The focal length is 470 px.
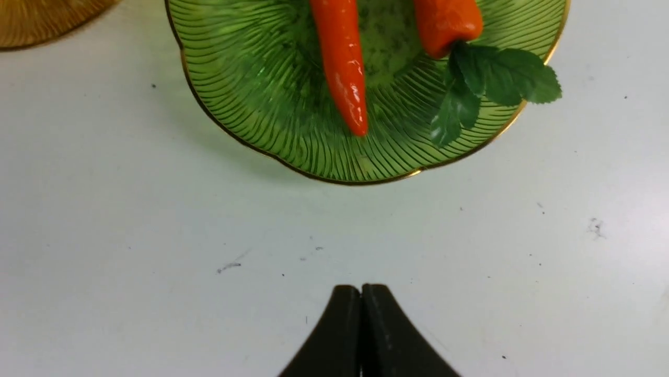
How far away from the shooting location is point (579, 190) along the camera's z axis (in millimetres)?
329

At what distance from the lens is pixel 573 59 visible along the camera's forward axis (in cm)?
33.3

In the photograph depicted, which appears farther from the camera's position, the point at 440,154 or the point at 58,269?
the point at 58,269

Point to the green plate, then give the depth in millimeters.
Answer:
[272,104], 330 millimeters

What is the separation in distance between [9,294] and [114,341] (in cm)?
8.4

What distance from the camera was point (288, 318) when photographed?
13.00 inches

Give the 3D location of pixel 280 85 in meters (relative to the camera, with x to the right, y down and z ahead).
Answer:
(-0.045, -0.079, 0.335)

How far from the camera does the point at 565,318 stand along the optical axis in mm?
325

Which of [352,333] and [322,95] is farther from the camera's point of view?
[322,95]

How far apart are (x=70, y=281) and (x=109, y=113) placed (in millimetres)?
122

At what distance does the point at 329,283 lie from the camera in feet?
1.08

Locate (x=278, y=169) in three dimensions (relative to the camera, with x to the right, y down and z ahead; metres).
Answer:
(-0.047, -0.019, 0.335)

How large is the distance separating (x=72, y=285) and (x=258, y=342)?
0.14 metres

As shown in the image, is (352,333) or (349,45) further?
(349,45)

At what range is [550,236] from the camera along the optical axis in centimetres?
32.8

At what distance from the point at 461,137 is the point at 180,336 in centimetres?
23.4

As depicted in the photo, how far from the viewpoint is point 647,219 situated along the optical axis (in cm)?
32.7

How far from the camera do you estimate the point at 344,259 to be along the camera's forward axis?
1.086ft
